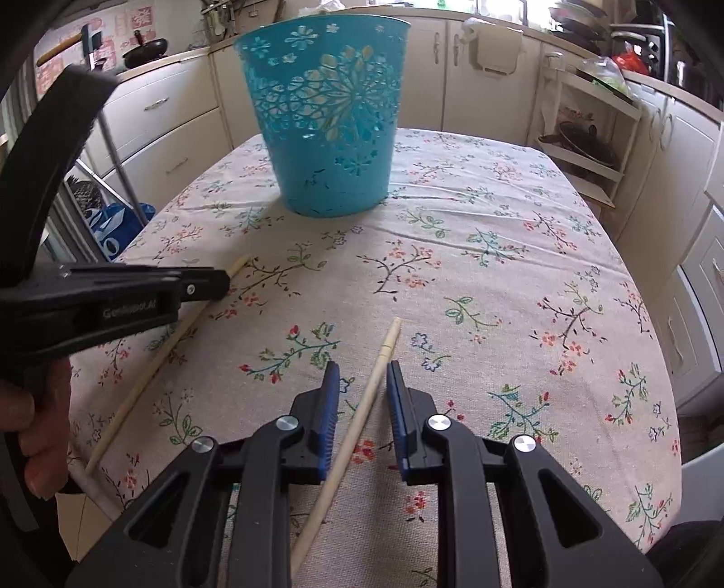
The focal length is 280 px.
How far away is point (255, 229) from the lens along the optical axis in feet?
0.711

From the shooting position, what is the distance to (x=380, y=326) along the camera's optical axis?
0.496 ft

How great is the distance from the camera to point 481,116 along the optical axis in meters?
0.869

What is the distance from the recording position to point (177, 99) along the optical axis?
2.610 ft

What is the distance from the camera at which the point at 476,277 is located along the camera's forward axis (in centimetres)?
17.2

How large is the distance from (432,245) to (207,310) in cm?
16.2

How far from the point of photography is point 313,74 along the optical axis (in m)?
0.125

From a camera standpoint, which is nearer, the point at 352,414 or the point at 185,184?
the point at 352,414

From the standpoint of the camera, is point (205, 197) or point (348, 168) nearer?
point (348, 168)

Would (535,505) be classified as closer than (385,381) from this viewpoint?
Yes

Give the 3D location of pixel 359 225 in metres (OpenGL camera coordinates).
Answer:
(-0.003, 0.061, -0.213)

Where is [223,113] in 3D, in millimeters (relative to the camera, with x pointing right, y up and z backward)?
(-754, 1021, -1098)

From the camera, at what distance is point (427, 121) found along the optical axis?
0.967 metres

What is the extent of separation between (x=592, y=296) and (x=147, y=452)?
0.986ft

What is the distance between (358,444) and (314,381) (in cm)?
3.8

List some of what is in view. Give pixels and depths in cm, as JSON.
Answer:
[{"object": "table", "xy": [498, 253], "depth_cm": 18.6}]

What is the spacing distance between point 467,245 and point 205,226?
230 mm

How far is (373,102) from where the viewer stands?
154mm
